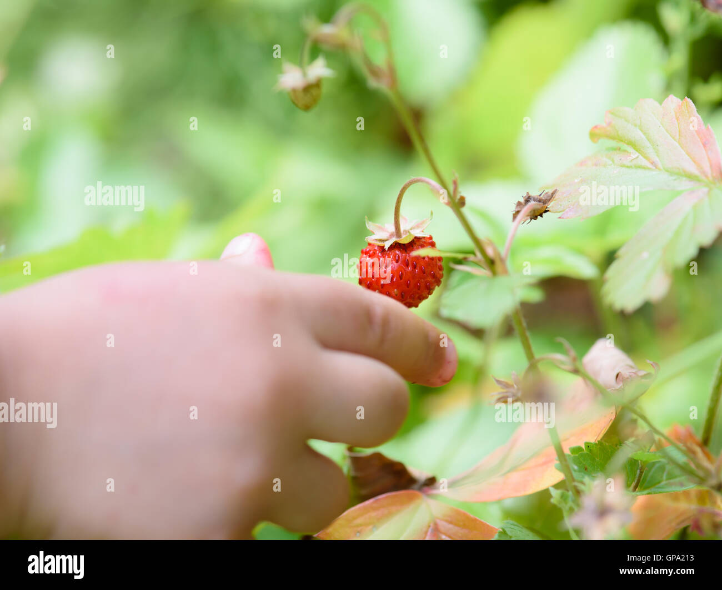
I'm checking: the wild strawberry at 400,262 further than 4in from the camera?
yes

What's the distance between the orange-tinged leaf at 524,462 and the wild strawberry at 400,262?
roughly 1.6in

From the camera, how far is the green leaf at 590,97?
roughly 9.5in

How far back from the lens is the strawberry calyx at 390,233?
roughly 6.6in

how far pixel 265,359 from the strawberry calyx at 390,233
roughly 1.3in

Depth to the orange-tinged leaf at 524,462, please.
roughly 6.8in

How far is pixel 35,439 from where the picture was taken?
roughly 5.8in

Compute the depth of pixel 279,388 in camera coordinates.
roughly 5.8in

